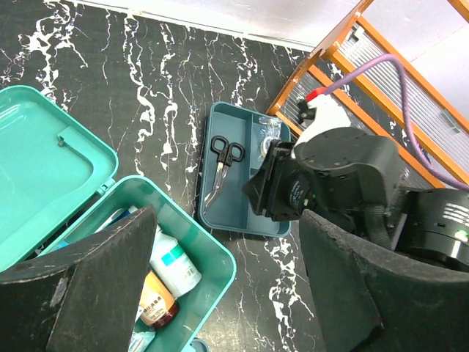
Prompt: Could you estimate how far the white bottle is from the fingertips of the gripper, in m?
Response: 0.236 m

